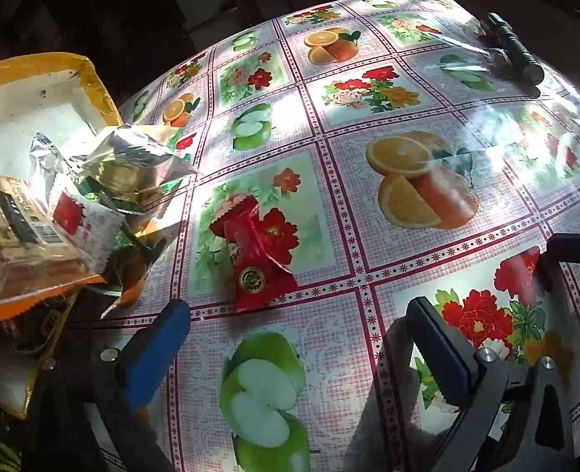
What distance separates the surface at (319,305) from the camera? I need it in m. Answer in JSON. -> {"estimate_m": 0.126}
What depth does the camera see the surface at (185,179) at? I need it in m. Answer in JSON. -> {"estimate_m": 0.205}
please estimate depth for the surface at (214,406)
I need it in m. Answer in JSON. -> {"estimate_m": 0.111}
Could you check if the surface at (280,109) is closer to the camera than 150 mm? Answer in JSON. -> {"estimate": false}
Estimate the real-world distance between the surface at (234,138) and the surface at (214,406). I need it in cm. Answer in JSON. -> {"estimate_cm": 20.4}
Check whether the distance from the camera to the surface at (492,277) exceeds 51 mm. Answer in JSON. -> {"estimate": true}
